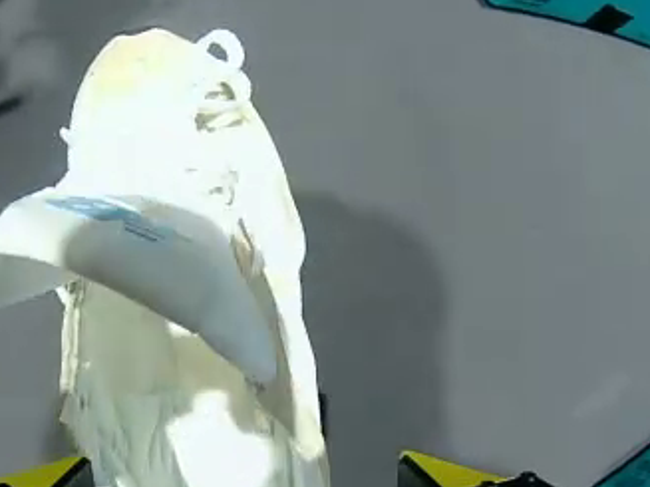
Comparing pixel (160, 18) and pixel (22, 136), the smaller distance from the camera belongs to pixel (22, 136).
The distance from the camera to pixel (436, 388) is 235 millimeters.
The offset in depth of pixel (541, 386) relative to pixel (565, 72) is -54 millimeters.
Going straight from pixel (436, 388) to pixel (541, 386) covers 87 millimeters.
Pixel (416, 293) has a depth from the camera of 241 millimeters.
